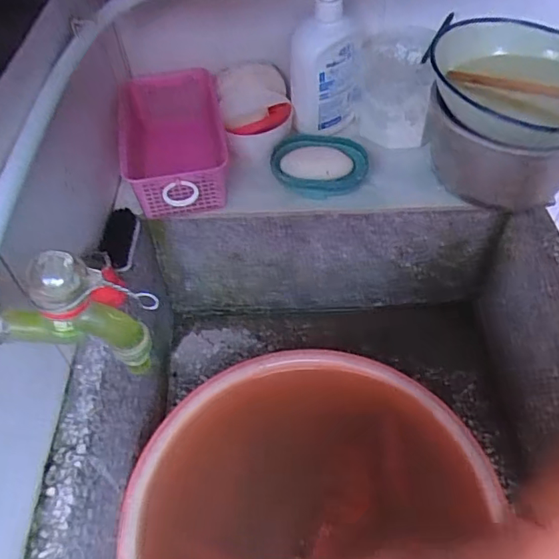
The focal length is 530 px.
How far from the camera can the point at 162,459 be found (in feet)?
1.721

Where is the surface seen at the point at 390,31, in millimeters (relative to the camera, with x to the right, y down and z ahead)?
(130, -291, 617)

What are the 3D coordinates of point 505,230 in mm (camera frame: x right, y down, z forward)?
(283, -61, 660)

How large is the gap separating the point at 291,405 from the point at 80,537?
9.56 inches

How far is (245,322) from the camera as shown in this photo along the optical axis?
765mm

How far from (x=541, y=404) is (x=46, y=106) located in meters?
0.566

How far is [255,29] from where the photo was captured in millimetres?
611

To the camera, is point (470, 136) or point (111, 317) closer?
point (111, 317)

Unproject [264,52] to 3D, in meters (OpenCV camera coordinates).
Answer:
(-0.018, -0.274, 0.636)

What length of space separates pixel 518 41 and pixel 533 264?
0.239 metres

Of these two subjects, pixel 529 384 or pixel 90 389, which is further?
pixel 529 384

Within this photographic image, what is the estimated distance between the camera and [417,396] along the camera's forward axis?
55.3 centimetres

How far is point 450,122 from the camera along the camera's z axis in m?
0.523

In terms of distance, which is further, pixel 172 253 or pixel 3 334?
pixel 172 253

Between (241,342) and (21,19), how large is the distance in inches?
18.38

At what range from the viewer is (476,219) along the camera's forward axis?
64.5 cm

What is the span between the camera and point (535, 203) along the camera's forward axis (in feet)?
1.851

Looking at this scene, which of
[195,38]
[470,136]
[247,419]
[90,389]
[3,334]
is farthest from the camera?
[195,38]

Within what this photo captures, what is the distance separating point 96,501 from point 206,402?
15.4 cm

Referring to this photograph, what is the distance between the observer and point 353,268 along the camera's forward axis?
2.311ft

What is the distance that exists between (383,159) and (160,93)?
28.8 centimetres

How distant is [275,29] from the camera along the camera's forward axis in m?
0.608

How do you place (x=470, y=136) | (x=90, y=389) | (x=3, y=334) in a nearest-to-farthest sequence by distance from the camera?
(x=3, y=334) < (x=90, y=389) < (x=470, y=136)
